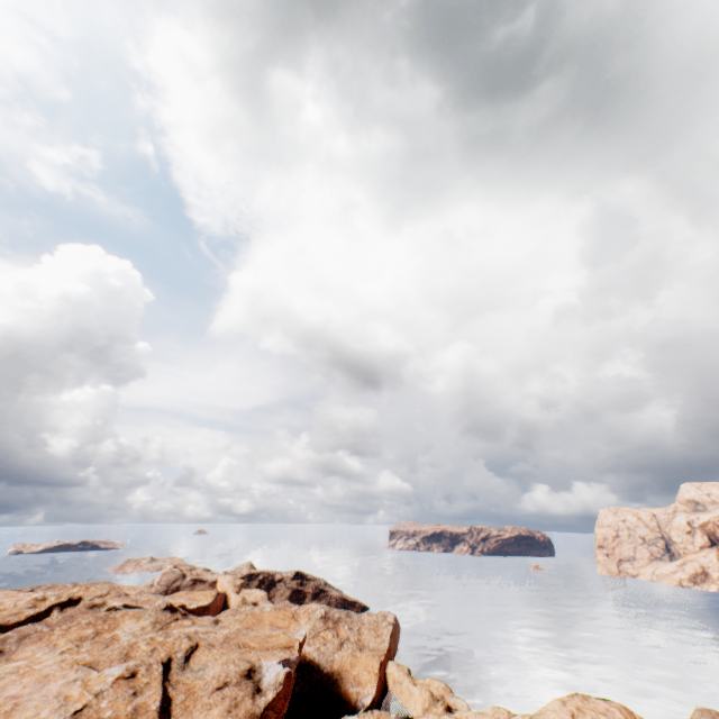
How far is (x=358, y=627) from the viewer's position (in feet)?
211

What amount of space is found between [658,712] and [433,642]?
37.7 metres

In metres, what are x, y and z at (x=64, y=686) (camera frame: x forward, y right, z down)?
(31.89, -26.16, 29.05)

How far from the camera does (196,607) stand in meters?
66.7

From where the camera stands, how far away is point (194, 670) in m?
36.9

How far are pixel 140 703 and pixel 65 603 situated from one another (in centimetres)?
4577

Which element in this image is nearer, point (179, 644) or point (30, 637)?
point (179, 644)

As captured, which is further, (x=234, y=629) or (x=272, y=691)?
(x=234, y=629)

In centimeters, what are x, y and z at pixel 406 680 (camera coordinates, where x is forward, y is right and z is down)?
(4922, 638, 4391)

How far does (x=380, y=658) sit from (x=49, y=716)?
134 feet

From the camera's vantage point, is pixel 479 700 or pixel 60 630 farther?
pixel 479 700

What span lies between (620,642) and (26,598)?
119 meters

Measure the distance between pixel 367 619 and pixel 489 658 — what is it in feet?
80.7

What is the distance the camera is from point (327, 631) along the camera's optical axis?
62.6m

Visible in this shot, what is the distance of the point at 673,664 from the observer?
67688 millimetres

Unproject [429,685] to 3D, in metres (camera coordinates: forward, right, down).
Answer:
(49.72, 9.71, 45.14)

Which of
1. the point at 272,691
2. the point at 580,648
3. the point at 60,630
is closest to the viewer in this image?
the point at 272,691

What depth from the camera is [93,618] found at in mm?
50531

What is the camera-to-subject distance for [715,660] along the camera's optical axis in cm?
7025

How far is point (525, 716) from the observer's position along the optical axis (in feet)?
143

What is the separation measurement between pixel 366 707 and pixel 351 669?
601 cm

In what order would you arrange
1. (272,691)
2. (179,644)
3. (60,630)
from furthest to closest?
(60,630) → (179,644) → (272,691)

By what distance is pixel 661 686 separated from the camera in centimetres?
5906
